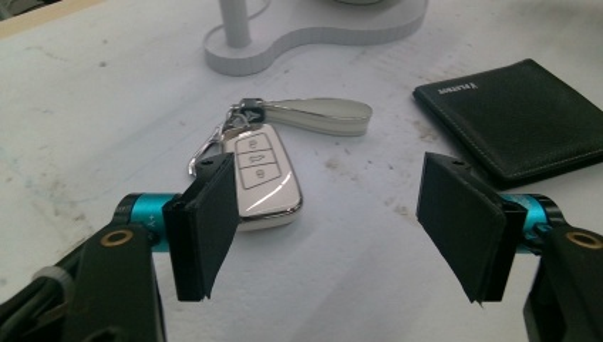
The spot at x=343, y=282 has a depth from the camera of 16 centimeters.
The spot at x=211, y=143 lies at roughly 21 centimeters from the camera.
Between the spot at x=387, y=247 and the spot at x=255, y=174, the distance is 8 centimeters.
